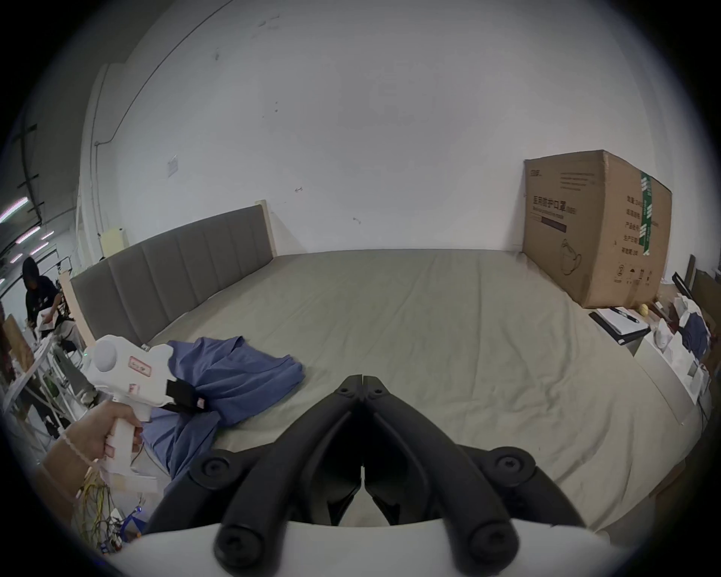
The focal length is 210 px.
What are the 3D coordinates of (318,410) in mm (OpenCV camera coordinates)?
(-17, 49, 76)

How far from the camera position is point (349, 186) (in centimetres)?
105.5

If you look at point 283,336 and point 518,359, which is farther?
point 283,336

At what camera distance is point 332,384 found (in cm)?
36.4

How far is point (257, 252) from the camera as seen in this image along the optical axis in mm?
1151

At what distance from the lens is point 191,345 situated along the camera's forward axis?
485mm

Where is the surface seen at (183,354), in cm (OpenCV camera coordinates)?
(-48.3, 18.0, 43.7)

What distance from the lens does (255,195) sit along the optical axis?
1.205 m

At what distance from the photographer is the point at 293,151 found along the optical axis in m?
1.028

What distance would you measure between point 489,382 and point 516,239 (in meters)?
0.966

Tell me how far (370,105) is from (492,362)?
1192 millimetres

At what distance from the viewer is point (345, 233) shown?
3.870ft

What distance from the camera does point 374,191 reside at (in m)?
1.036

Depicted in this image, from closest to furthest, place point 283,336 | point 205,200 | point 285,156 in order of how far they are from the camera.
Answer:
point 283,336 < point 285,156 < point 205,200

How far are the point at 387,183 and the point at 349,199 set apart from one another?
220 mm

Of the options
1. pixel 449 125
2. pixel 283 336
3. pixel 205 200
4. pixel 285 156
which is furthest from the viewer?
pixel 205 200

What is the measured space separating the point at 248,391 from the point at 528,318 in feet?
2.206

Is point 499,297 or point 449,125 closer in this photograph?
point 499,297

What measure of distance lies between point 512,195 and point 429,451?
47.74 inches

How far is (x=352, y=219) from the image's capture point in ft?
3.727

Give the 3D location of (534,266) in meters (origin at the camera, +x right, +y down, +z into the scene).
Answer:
(0.772, -0.100, 0.741)

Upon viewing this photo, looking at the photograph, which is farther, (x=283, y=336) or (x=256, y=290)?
(x=256, y=290)

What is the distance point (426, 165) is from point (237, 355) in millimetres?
1093
